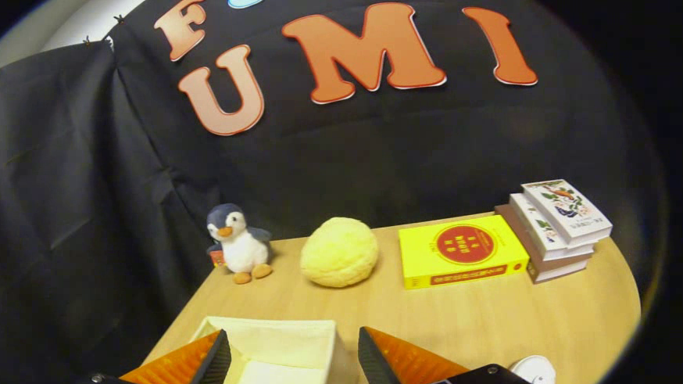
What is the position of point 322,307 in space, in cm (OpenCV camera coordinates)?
(-3.0, 25.6, 45.0)

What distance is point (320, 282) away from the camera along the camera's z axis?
48.1cm

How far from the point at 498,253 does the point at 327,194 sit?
51.8 centimetres

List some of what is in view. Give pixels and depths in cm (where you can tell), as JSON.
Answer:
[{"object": "yellow book", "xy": [460, 251], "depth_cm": 46.6}, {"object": "yellow fluffy ball", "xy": [339, 251], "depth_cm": 46.3}, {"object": "open cream storage box", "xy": [322, 345], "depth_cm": 25.5}, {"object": "white shoe", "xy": [536, 373]}, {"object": "penguin plush toy", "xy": [241, 245], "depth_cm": 56.8}]

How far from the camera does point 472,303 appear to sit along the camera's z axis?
1.228 feet

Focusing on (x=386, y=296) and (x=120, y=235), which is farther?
(x=120, y=235)

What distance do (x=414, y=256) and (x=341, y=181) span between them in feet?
1.162

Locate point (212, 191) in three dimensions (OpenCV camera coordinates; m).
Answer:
(-0.476, -0.015, 0.868)

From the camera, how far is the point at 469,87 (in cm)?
56.1

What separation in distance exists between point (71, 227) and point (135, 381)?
0.893 m

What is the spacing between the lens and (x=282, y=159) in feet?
2.503

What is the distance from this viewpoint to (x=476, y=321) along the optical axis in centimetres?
33.4

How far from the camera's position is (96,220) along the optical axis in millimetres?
584

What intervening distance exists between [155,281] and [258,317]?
0.675 meters

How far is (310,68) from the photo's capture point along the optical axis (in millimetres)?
620

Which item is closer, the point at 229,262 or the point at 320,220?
the point at 229,262

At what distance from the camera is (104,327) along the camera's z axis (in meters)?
0.480

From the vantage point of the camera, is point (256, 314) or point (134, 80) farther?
point (134, 80)
